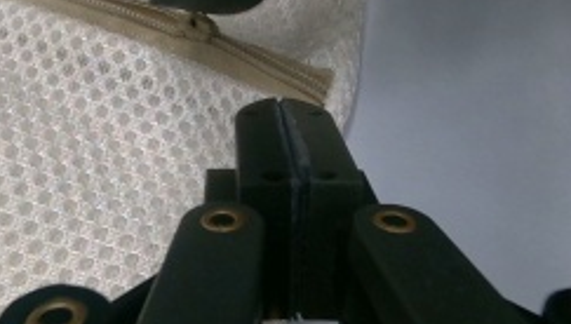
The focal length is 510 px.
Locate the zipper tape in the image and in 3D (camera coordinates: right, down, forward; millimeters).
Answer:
[264, 71], at (-5, -21, 117)

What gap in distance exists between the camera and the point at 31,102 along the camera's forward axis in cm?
10.6

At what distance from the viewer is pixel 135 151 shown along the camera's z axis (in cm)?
10.5

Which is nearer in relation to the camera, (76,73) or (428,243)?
(428,243)

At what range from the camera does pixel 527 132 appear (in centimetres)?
13.0

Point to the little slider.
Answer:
(200,24)

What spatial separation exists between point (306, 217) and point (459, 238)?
0.191 ft

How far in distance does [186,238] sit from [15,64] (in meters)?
0.076

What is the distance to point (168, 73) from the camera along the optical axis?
4.44 inches

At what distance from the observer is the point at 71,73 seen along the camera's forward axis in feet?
0.359

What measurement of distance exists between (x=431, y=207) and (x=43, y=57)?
0.306 feet

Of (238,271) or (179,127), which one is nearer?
(238,271)

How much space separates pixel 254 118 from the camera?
0.085 m

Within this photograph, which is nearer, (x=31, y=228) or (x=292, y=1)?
(x=31, y=228)

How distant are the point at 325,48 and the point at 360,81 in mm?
12

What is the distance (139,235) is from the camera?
0.097m

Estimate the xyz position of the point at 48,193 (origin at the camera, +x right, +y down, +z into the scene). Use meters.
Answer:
(-0.047, 0.006, 0.098)

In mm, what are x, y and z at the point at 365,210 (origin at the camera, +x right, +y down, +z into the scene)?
(10, 6, 68)

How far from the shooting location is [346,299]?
73 mm
